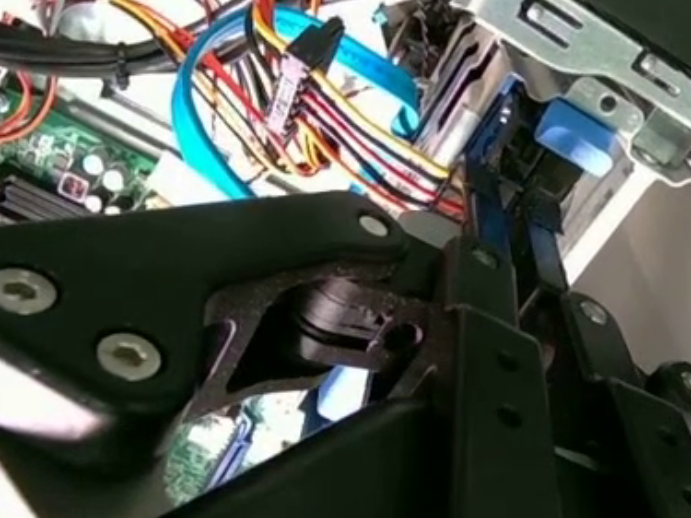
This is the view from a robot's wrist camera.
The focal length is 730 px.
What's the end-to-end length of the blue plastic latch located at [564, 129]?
17 millimetres
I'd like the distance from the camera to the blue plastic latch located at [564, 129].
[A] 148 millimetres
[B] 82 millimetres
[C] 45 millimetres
A
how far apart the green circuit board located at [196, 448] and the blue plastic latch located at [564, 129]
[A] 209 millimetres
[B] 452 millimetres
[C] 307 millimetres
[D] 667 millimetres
C
